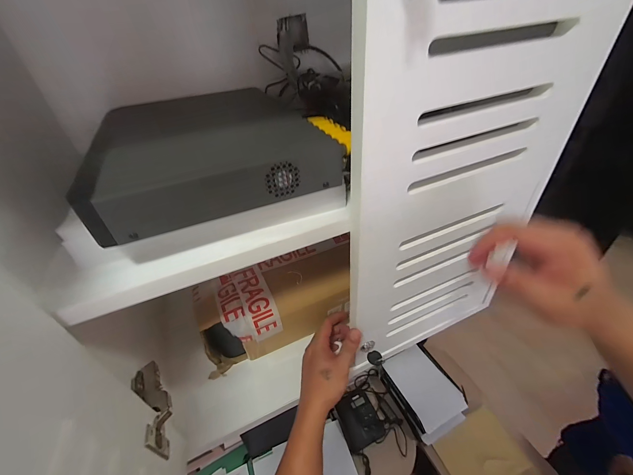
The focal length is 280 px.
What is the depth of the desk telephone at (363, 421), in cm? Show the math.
Edges: (345, 394), (373, 443)
Physical span across the line of sight ≈ 24.5 cm
Span in the image = √((373 − 345)² + (443 − 394)²) = 56 px
Distance from the camera = focal length × physical span ÷ span in the image = 280 × 24.5 ÷ 56 = 122.5 cm
